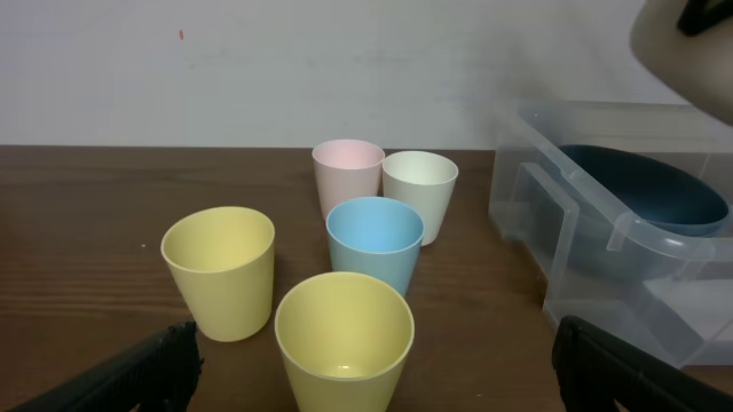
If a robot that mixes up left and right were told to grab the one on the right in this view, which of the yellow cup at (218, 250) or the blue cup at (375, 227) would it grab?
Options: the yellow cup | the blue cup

the yellow cup

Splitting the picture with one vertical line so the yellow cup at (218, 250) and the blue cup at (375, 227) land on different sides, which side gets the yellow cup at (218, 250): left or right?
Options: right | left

left

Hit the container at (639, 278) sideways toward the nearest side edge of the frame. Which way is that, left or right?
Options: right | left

right

